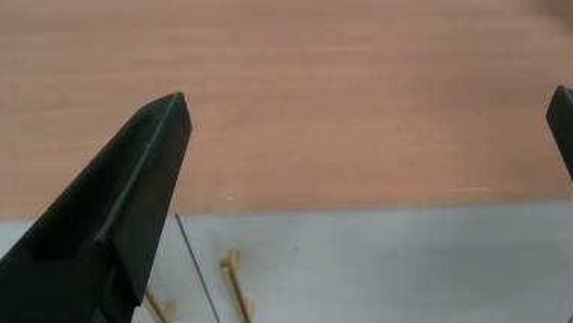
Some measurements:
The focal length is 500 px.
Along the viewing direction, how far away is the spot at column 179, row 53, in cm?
approximately 51.1 cm
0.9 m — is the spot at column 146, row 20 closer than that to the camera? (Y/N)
Y
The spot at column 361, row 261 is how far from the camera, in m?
approximately 0.448 m
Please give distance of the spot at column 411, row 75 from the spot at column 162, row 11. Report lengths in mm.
approximately 297 mm
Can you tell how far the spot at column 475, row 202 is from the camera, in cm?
approximately 36.7 cm
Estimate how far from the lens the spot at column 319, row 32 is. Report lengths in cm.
approximately 52.2 cm
